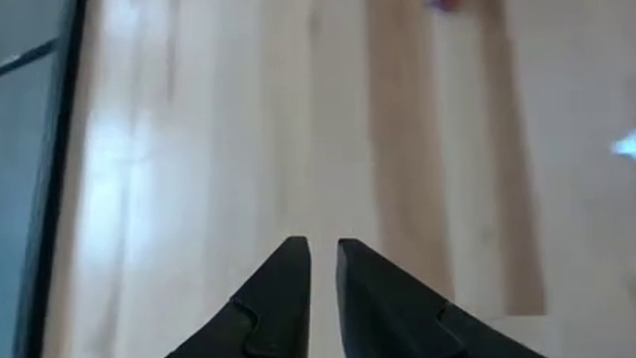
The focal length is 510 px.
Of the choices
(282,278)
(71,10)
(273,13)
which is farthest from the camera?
(71,10)

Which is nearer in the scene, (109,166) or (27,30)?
(109,166)

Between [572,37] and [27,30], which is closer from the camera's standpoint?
[572,37]

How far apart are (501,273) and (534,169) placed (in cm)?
5.6

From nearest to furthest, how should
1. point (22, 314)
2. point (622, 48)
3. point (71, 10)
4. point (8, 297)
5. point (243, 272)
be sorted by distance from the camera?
point (622, 48), point (243, 272), point (22, 314), point (71, 10), point (8, 297)

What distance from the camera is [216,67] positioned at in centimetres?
40.7

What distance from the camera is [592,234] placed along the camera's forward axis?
249 millimetres

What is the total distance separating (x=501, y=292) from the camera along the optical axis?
0.262 meters

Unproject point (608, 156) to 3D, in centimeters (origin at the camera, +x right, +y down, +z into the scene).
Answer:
(13.9, -1.1, 25.5)

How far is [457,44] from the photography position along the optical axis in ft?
1.012

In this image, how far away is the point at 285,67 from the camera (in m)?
0.371

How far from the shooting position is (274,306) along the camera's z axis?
0.073 m

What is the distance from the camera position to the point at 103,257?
416 mm

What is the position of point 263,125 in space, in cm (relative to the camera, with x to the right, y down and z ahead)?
(-4.0, -3.9, 36.7)

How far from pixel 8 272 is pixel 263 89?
75.46 inches

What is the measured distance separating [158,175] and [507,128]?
0.266m

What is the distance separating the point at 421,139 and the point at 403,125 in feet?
0.049

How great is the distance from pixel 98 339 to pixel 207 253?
0.410 feet

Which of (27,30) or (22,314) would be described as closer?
(22,314)

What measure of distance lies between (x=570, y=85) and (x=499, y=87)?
0.035 metres

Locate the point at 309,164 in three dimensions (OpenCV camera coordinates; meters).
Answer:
(-0.006, -0.009, 0.339)

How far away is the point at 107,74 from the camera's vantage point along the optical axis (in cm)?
47.9

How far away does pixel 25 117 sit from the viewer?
6.768 feet
